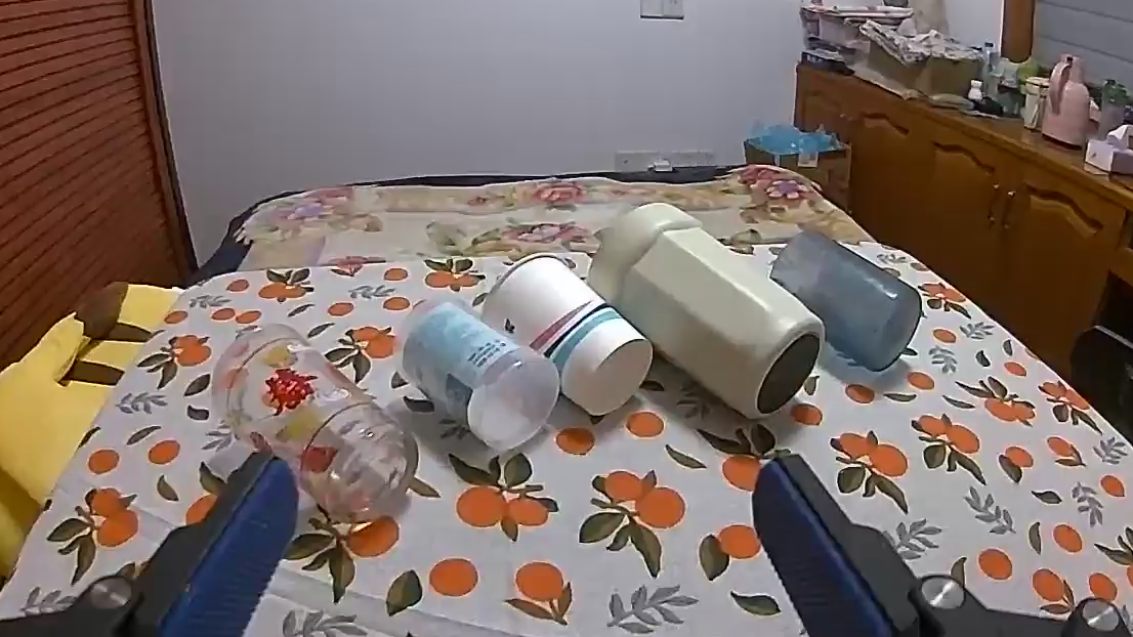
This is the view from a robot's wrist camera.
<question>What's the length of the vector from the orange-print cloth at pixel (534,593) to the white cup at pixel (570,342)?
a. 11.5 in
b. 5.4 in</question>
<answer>b</answer>
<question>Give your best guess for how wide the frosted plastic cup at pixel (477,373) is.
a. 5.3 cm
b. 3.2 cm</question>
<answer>a</answer>
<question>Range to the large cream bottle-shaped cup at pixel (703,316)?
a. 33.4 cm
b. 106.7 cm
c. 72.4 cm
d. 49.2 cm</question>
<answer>a</answer>
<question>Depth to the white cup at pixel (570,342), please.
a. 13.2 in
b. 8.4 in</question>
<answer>a</answer>
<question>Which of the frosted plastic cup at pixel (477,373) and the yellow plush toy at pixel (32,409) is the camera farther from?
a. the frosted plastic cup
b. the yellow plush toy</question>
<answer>b</answer>
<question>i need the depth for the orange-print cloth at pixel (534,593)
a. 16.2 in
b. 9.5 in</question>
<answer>b</answer>
